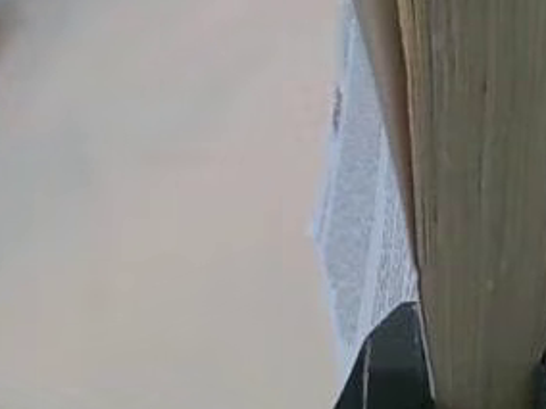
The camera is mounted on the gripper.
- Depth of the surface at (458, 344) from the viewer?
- It's roughly 7.6 cm from the lens.
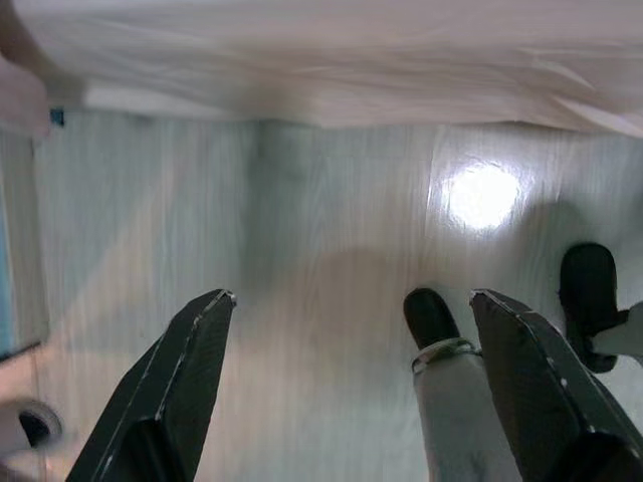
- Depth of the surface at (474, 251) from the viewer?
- It's roughly 61.0 cm from the lens.
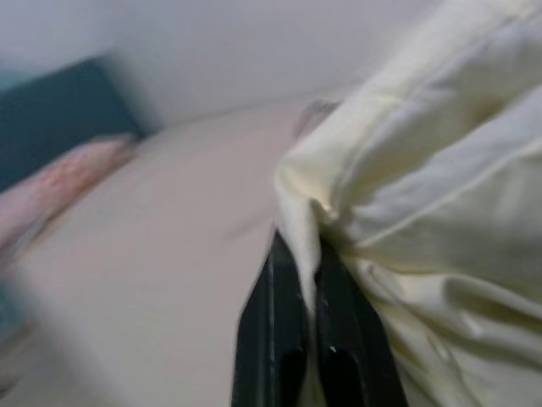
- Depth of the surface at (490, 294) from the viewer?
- It's roughly 7.2 cm from the lens.
